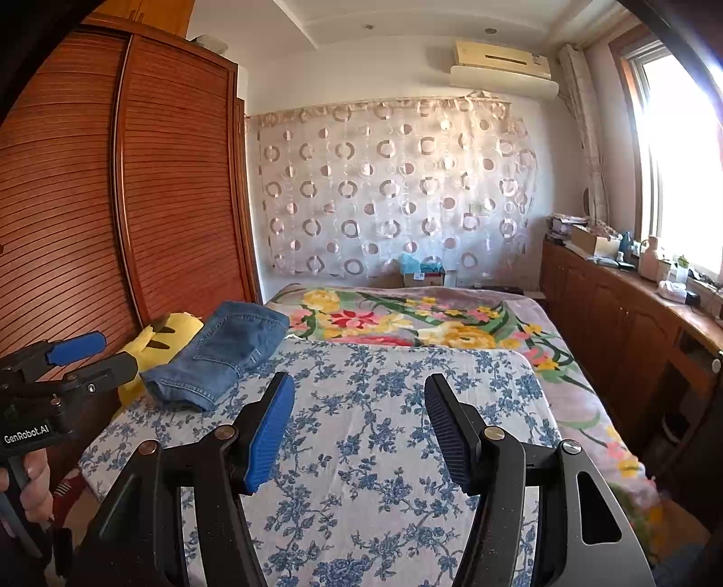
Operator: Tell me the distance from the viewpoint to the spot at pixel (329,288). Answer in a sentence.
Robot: Its depth is about 1.73 m.
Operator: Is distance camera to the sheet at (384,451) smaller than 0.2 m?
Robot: no
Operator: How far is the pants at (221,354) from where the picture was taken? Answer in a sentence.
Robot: The depth is 0.48 m.
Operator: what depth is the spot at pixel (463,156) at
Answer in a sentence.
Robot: It's about 1.79 m away.
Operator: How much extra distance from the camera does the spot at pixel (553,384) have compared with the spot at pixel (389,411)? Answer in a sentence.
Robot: I'd say 0.47 m.
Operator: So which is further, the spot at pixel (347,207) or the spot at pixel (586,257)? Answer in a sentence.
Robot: The spot at pixel (347,207) is the more distant one.
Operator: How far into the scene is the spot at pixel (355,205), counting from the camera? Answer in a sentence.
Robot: The depth is 2.10 m.
